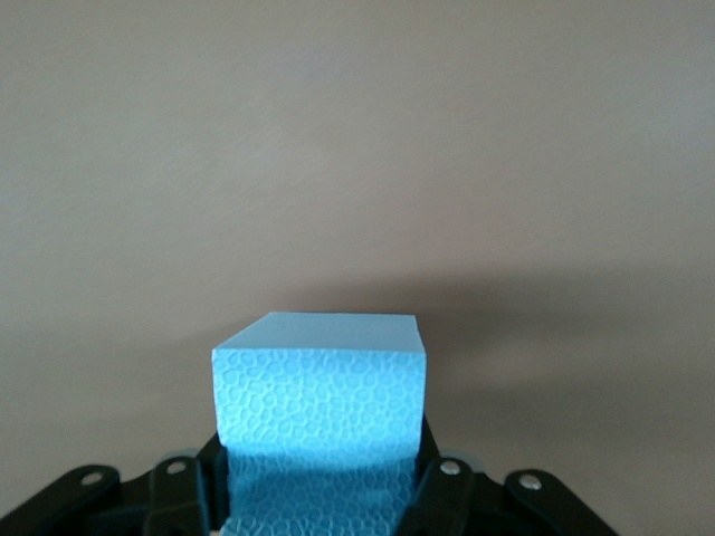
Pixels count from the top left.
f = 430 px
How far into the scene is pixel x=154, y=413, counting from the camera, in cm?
20.4
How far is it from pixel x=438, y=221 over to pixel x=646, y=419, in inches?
5.3
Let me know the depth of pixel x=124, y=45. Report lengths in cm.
18.8
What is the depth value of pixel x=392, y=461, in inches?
4.9
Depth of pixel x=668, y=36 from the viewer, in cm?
18.5
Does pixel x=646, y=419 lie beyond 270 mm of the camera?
no
